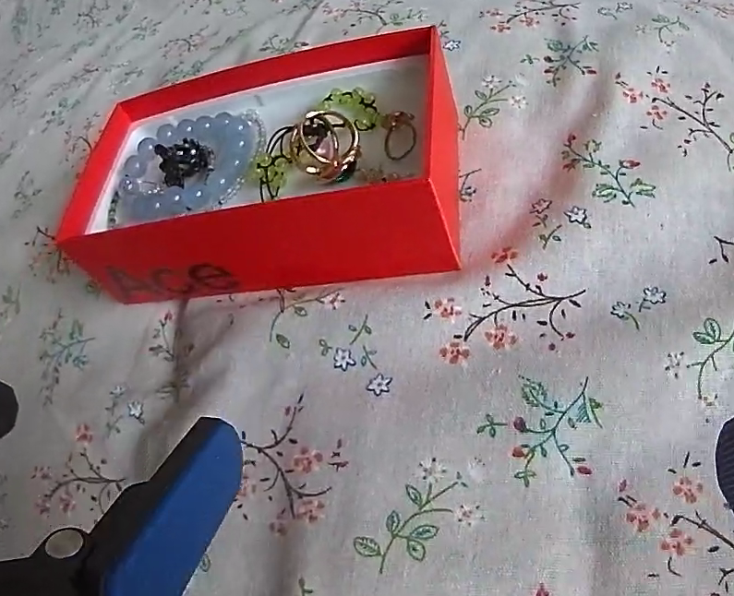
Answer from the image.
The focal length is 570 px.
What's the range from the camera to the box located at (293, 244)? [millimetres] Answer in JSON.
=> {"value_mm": 220}
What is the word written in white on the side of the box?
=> The writing is dark, not white; it says "Ace".
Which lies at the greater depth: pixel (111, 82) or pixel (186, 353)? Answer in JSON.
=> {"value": "pixel (111, 82)"}
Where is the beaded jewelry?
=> The beaded jewelry is inside the red box.
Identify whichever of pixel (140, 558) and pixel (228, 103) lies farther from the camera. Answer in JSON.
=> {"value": "pixel (228, 103)"}
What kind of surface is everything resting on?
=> A pale fabric with a floral print
